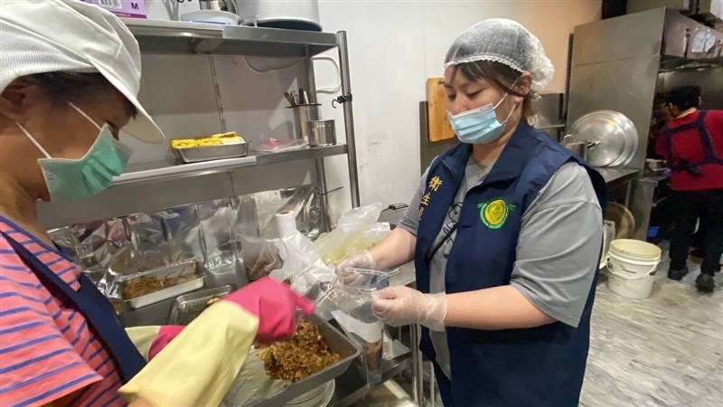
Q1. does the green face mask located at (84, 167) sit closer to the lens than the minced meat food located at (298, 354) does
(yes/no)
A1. Yes.

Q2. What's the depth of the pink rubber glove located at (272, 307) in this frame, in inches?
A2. Looks like 24.6 inches.

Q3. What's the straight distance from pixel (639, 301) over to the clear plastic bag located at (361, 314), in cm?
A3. 167.6 centimetres

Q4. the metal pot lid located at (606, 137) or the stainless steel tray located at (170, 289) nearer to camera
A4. Looks like the stainless steel tray.

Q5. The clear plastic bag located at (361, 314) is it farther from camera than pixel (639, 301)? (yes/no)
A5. No.

